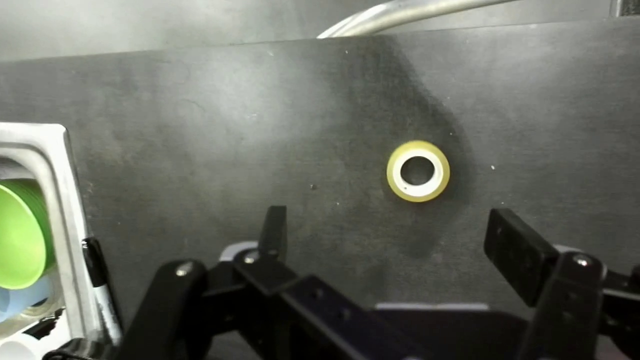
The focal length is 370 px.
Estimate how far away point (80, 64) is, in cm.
32.8
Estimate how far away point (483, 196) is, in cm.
28.0
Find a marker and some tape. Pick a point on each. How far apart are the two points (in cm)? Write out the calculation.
Marker: pixel (102, 290), depth ≈ 36.2 cm
Tape: pixel (418, 192), depth ≈ 28.2 cm
Gap in the image plane ≈ 30.6 cm
Depth gap = 36.2 − 28.2 = 8.0 cm
Total distance = √(gap in the image plane² + depth gap²) = √(30.6² + 8.0²) = 31.6 cm
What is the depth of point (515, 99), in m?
0.26
